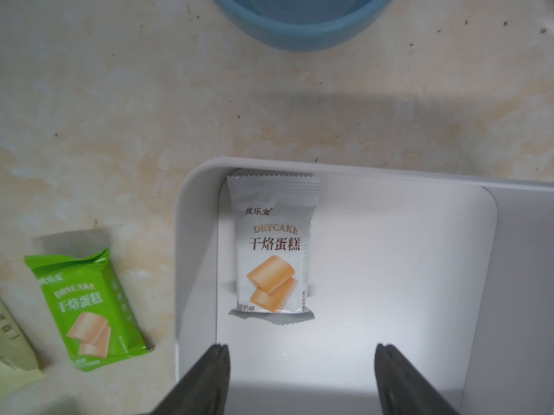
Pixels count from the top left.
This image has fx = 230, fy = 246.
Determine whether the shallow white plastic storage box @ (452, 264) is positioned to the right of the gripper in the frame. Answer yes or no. Yes
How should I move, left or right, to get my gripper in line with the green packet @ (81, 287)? Left.
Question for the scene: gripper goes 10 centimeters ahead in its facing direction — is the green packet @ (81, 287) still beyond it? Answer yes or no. No
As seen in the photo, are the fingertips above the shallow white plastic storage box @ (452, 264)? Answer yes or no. No.
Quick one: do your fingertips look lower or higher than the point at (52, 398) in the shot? The fingertips are higher in the shot.
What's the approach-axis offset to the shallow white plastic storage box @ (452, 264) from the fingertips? About 60 millimeters along the axis.
